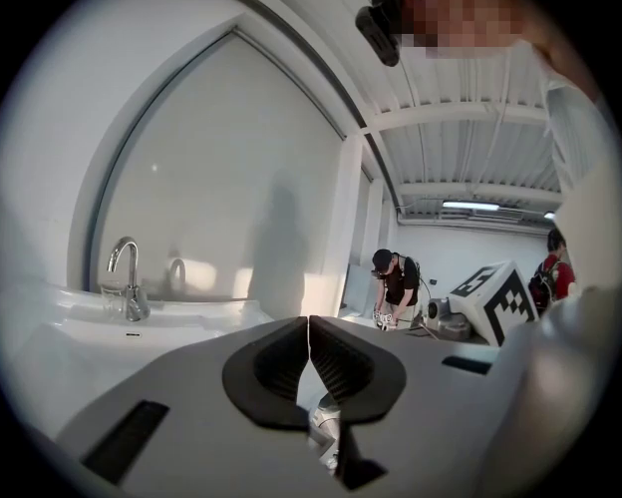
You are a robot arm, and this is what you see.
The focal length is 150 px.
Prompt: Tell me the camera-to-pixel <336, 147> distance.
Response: Approx. 148.1 centimeters.

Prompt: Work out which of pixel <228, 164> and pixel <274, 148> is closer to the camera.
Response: Pixel <228, 164>.

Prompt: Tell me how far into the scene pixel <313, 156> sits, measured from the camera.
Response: Approx. 119.0 centimeters.

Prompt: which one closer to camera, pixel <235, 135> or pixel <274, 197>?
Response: Pixel <235, 135>.

